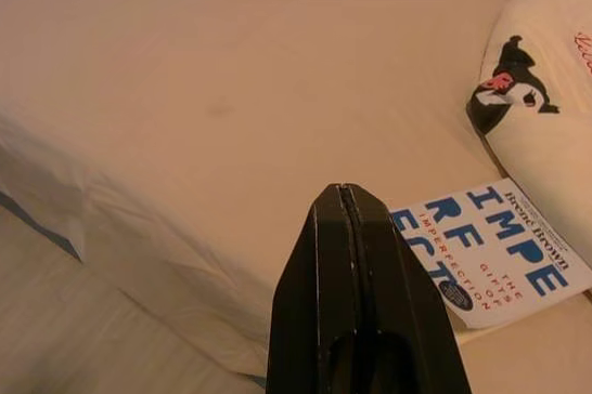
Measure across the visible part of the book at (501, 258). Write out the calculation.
Physical span ≈ 12.9 cm
Endpoints: (459, 191), (535, 311)
Span in pixels = √((535 − 459)² + (311 − 191)²) = 142 px
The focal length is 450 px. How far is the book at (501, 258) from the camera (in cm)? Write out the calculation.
Depth = focal length × physical span ÷ span in pixels = 450 × 12.9 ÷ 142 = 40.9 cm
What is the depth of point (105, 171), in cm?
45.4
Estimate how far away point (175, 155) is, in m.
0.469
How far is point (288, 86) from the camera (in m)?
0.553
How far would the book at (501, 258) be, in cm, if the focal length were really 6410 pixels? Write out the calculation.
Depth = focal length × physical span ÷ span in pixels = 6410 × 12.9 ÷ 142 = 582.3 cm
